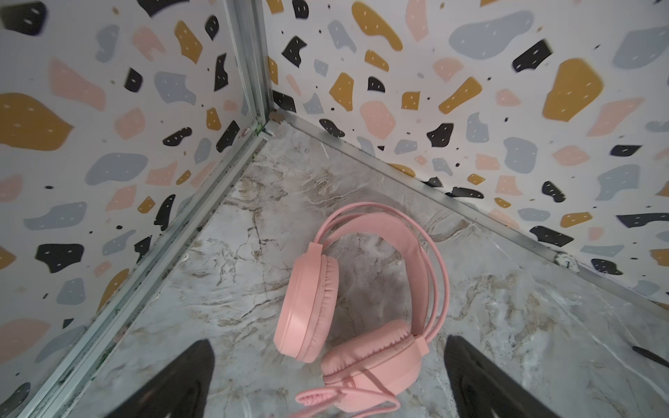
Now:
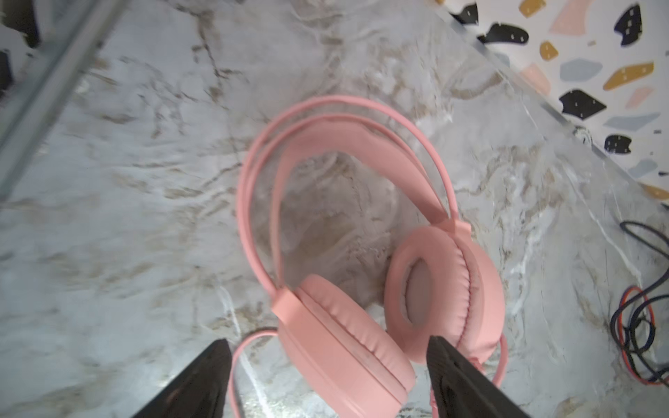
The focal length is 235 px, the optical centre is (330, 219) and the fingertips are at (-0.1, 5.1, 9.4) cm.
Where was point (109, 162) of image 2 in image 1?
[190, 302]
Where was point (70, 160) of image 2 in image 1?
[169, 302]
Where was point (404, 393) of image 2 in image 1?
out of view
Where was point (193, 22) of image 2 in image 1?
[250, 214]
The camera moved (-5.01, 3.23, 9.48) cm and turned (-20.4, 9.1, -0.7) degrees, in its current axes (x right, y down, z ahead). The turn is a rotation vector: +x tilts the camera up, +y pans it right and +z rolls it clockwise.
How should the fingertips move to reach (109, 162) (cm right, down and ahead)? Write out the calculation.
In image 1: (190, 302)
Lens distortion: small, but non-square pixels can throw off triangulation
Estimated depth: about 17.9 cm
Right of the camera: about -16.8 cm
Down from the camera: about -4.1 cm
Offset = (right, down, depth) - fingertips = (-16.8, -4.1, 17.9) - (-0.1, 5.1, 9.4) = (-16.7, -9.2, 8.5) cm
If I closed now, would that point be between the fingertips? no
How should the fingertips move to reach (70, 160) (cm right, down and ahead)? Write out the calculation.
In image 1: (169, 302)
Lens distortion: small, but non-square pixels can throw off triangulation
Estimated depth: about 17.3 cm
Right of the camera = (x - centre x) * depth / focal length = (70 - 330) * 17.3 / 235 = -19.1 cm
Down from the camera = (y - centre y) * depth / focal length = (160 - 219) * 17.3 / 235 = -4.3 cm
Offset = (right, down, depth) - fingertips = (-19.1, -4.3, 17.3) - (-0.1, 5.1, 9.4) = (-19.0, -9.4, 7.9) cm
If I closed now, would that point be between the fingertips? no
